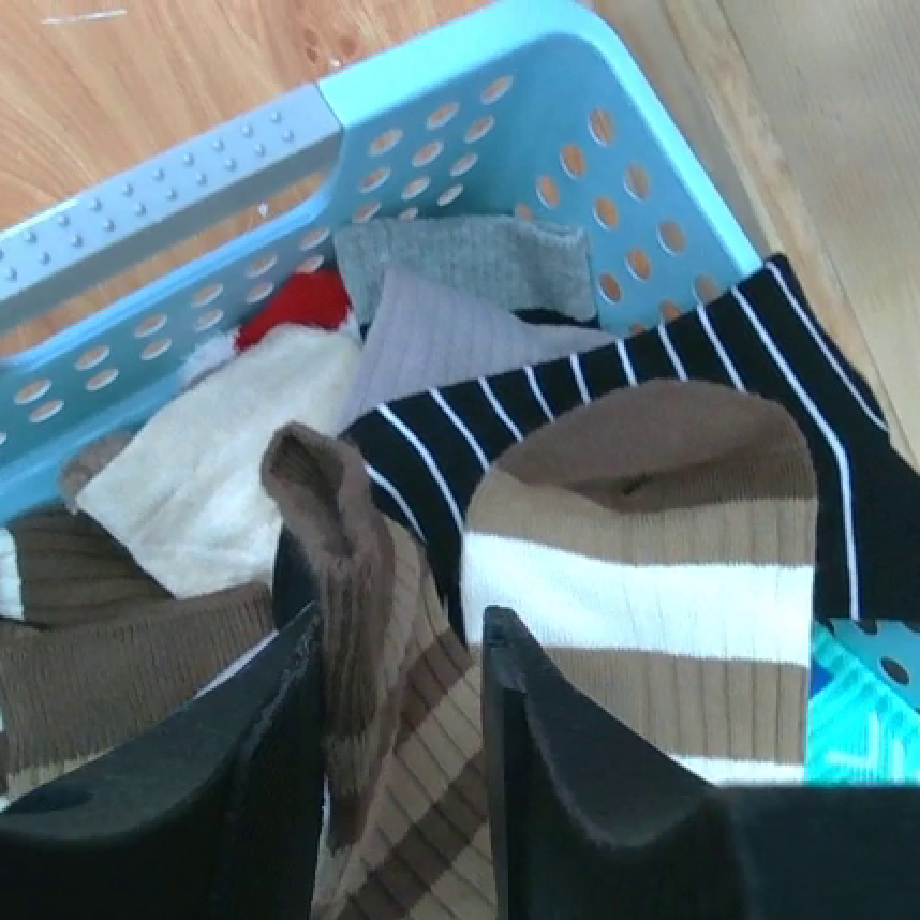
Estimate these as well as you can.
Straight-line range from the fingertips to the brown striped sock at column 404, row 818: 44 mm.
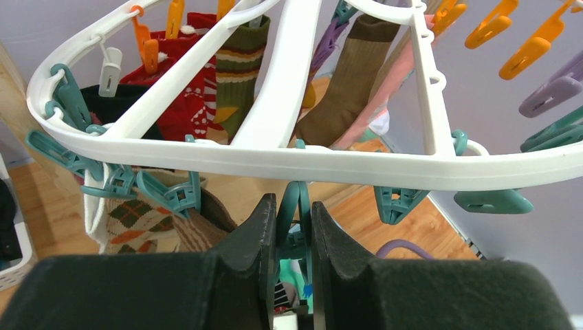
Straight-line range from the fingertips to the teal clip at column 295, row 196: 24 mm.
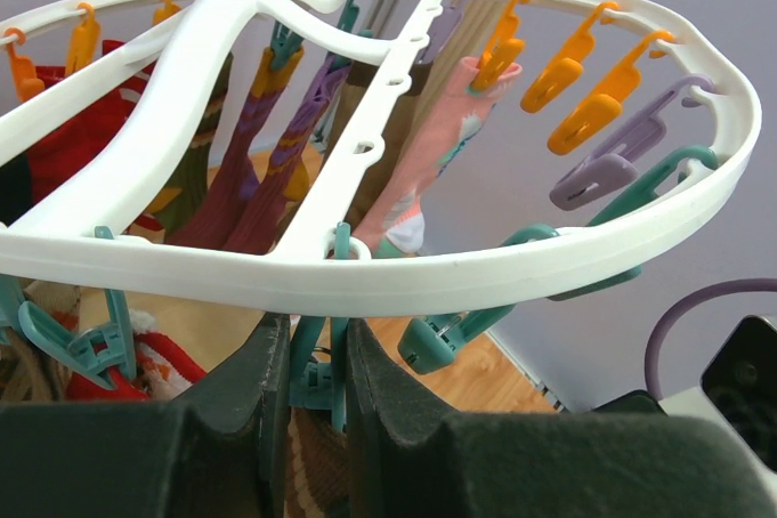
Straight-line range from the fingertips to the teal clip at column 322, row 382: 18 mm.
